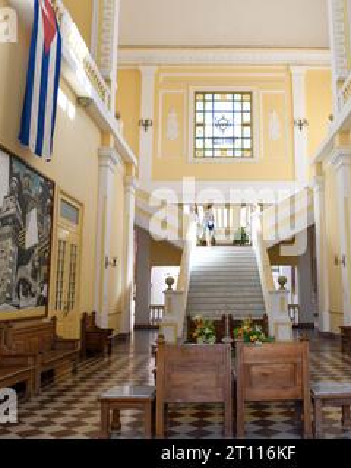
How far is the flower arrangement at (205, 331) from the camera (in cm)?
474.2
